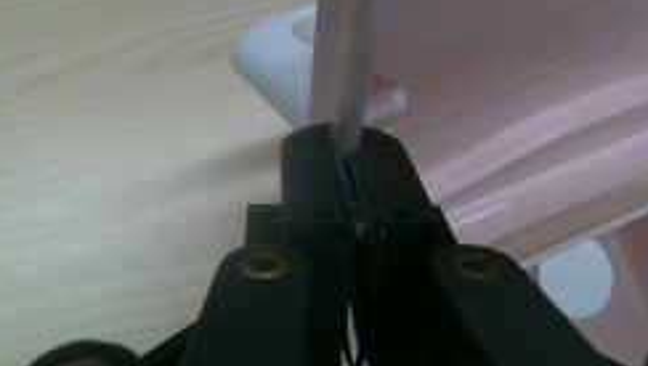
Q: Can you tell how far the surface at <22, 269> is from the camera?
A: The surface at <22, 269> appears at a camera distance of 284 millimetres.
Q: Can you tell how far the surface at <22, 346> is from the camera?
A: The surface at <22, 346> appears at a camera distance of 281 millimetres.
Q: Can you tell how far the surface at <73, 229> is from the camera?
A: The surface at <73, 229> appears at a camera distance of 293 millimetres.
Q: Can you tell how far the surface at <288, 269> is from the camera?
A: The surface at <288, 269> appears at a camera distance of 73 millimetres.
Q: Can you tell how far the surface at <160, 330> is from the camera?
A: The surface at <160, 330> appears at a camera distance of 297 millimetres.
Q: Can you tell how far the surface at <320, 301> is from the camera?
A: The surface at <320, 301> appears at a camera distance of 83 millimetres.
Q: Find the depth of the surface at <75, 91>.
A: Along the camera's viewing axis, the surface at <75, 91> is 301 millimetres out.
